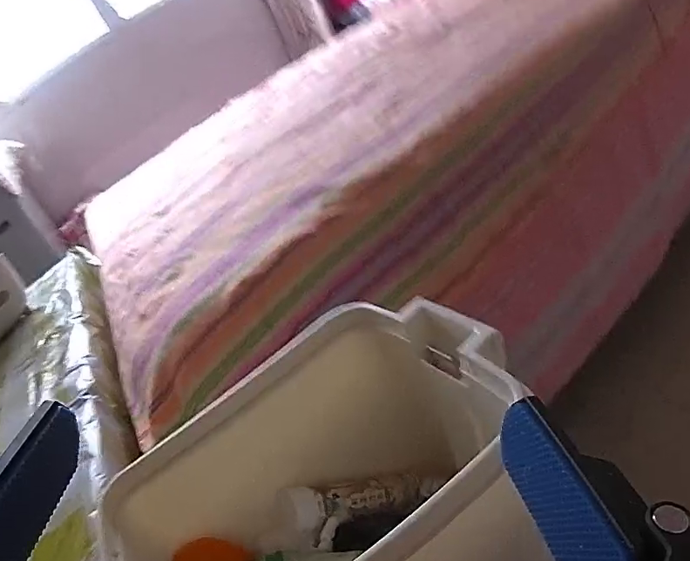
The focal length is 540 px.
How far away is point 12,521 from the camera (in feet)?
0.224

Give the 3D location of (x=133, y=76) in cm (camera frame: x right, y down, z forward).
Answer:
(-111.2, -109.5, 255.1)

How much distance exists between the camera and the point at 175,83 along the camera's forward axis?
8.732ft

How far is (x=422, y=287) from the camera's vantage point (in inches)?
19.24

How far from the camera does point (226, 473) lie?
30.0 centimetres

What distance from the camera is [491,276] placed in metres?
0.523

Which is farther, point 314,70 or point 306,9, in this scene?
point 306,9

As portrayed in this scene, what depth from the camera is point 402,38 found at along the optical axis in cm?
103.5

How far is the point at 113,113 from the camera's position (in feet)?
8.328

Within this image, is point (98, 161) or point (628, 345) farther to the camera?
point (98, 161)

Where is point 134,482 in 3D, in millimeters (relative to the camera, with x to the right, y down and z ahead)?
(-120, 119, 278)

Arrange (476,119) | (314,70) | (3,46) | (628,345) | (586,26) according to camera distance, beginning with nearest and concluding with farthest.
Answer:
1. (476,119)
2. (586,26)
3. (628,345)
4. (314,70)
5. (3,46)

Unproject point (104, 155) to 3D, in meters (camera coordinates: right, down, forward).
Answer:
(-1.254, -0.659, 2.560)

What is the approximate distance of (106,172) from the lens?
2583mm

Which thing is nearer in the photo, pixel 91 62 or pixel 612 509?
pixel 612 509

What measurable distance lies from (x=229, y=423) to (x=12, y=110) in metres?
2.724

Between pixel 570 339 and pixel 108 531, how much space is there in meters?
0.524

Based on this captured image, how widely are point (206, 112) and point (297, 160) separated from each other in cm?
240.7

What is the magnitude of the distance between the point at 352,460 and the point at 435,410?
7.0 cm

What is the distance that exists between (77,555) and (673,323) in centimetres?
78.0

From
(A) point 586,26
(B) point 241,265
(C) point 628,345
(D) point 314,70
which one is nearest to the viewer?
(B) point 241,265

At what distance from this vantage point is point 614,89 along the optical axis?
591 millimetres

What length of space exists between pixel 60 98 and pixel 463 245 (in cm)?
261.6
